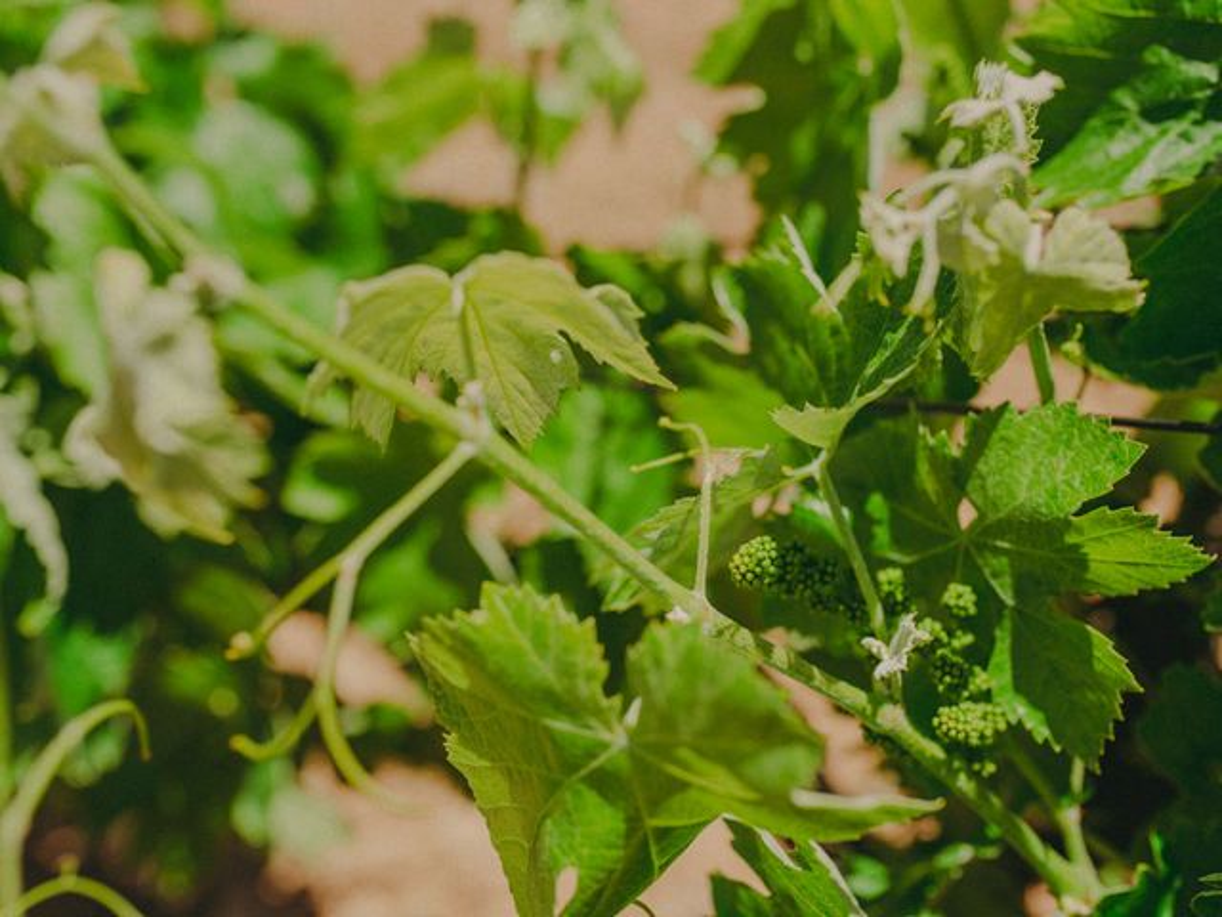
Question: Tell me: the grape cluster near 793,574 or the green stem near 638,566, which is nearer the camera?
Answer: the green stem

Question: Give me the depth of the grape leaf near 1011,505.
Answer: roughly 46.9 cm

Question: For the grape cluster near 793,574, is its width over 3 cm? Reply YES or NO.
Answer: NO

